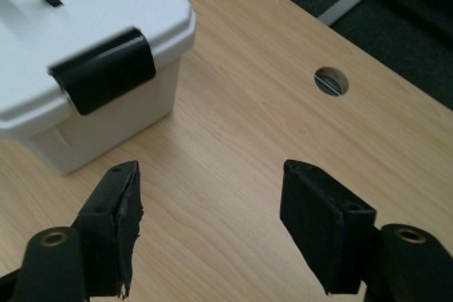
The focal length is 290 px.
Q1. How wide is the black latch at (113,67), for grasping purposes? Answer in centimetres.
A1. The physical width of the black latch at (113,67) comes out to 3.6 centimetres.

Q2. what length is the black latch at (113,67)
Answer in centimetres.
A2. Along its longest axis, the black latch at (113,67) measures 6.5 centimetres.

